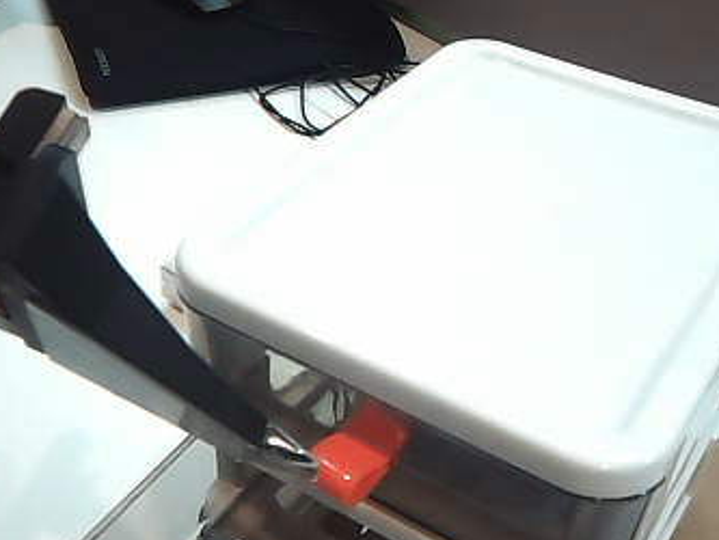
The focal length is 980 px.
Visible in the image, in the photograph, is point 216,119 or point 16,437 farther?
point 216,119

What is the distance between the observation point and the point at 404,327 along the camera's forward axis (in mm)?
237

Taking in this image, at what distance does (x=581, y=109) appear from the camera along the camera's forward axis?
323 millimetres

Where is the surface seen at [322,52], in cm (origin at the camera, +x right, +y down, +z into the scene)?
(-3.2, -18.8, 87.0)

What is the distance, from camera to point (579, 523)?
0.215 m

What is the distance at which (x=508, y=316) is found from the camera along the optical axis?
0.789ft

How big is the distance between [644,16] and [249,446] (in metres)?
0.588

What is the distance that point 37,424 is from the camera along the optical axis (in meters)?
0.539

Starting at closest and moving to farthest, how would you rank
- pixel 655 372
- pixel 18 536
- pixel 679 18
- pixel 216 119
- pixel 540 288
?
1. pixel 655 372
2. pixel 540 288
3. pixel 18 536
4. pixel 679 18
5. pixel 216 119

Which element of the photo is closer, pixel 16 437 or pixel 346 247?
pixel 346 247

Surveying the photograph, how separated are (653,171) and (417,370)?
0.373ft

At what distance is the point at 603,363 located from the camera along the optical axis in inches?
8.98

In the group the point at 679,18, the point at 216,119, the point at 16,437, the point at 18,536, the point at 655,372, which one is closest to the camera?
the point at 655,372

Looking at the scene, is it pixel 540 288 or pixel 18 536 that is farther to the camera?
pixel 18 536

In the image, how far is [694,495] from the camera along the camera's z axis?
393 mm

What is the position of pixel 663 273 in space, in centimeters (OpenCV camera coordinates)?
(7.9, 0.1, 25.5)

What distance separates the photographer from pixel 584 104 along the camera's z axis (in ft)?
1.067

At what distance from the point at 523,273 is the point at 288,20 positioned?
27.49 inches

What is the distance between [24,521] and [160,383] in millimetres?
323

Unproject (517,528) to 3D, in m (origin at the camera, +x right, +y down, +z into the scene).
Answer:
(0.037, 0.061, 0.229)

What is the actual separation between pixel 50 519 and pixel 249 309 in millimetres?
301

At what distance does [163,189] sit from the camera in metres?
0.728

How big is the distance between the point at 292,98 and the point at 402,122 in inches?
21.45
